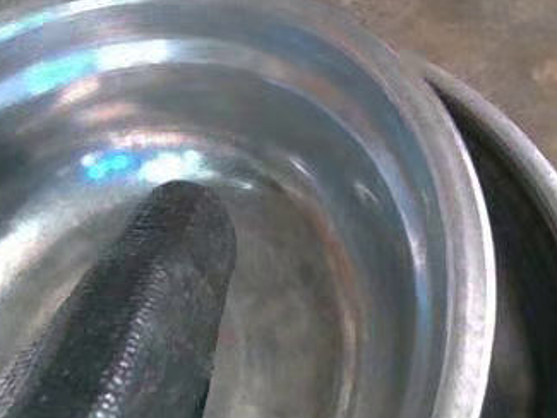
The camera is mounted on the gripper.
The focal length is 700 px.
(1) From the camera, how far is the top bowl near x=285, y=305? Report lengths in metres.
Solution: Approximately 0.149 m.
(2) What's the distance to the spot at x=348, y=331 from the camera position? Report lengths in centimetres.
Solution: Approximately 13.8 cm.
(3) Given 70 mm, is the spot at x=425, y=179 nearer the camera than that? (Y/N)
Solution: N.
